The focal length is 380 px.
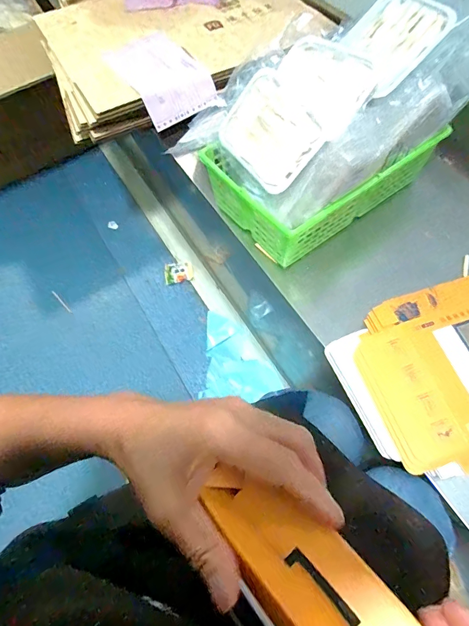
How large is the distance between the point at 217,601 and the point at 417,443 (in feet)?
1.096

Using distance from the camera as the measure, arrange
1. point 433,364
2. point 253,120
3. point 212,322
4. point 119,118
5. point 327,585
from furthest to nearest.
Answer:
point 212,322, point 119,118, point 253,120, point 433,364, point 327,585

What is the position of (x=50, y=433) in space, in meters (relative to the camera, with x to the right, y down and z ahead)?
(-0.122, 0.080, 0.249)

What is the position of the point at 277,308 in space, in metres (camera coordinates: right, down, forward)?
(0.110, -0.011, 0.966)

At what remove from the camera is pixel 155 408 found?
0.240m

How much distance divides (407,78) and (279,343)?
63.8 centimetres

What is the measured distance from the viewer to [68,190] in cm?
114.1

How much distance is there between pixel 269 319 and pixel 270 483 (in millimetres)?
787

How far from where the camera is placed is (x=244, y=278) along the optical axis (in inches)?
39.78

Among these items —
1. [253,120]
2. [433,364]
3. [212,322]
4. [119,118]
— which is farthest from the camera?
[212,322]

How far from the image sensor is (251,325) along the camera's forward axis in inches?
39.53

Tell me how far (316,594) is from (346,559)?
2.3 centimetres

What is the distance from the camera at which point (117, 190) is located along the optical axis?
3.765 feet

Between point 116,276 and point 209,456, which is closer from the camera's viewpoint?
point 209,456

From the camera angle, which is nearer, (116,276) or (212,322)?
(212,322)

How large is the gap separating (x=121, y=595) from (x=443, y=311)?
0.468 meters

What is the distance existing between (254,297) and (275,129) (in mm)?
530

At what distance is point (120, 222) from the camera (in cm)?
114.1

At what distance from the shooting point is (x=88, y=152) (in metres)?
1.151

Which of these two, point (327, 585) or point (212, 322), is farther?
point (212, 322)

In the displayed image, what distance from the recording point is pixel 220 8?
31.64 inches

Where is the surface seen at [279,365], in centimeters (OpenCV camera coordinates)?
(11.9, 14.0, 99.8)

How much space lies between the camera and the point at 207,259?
1.080 meters
